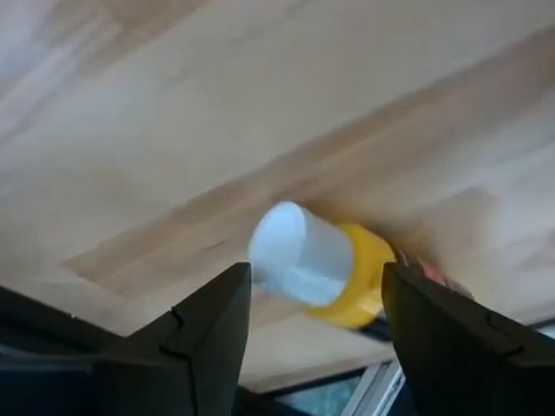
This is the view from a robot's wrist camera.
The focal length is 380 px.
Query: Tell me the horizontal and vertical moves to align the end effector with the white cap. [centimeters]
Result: 0.6 cm to the left and 0.8 cm up
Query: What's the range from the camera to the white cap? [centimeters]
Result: 10.5 cm
